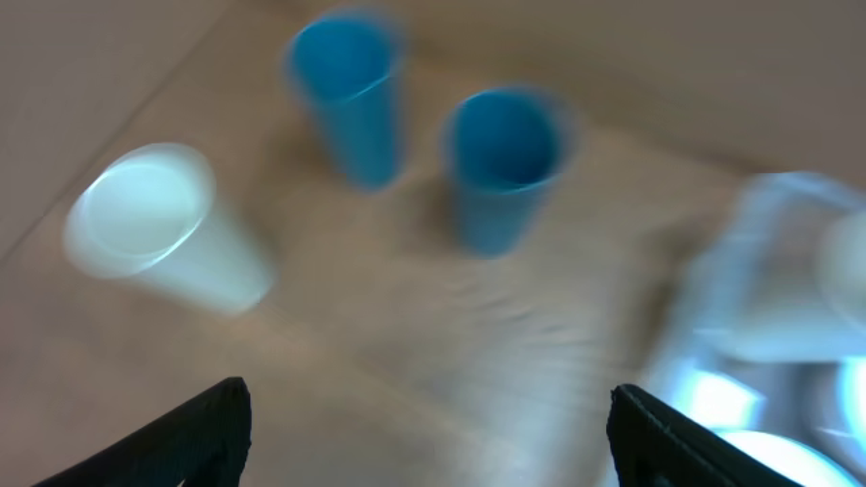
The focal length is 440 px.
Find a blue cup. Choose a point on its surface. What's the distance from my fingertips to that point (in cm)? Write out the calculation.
Where the fingertips would meet: pixel (430, 400), depth ≈ 9.5 cm
Blue cup: pixel (506, 141), depth ≈ 38.9 cm
Ahead = object depth - fingertip depth = 38.9 - 9.5 = 29.4 cm
Right of the fingertips ≈ 6.4 cm
Down from the fingertips ≈ -12.5 cm
Distance = sqrt(ahead^2 + right^2 + down^2) = sqrt(29.4^2 + 6.4^2 + (-12.5)^2) = 32.6 cm
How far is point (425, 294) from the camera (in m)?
0.452
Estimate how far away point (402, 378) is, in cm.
42.0
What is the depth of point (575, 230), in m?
0.475
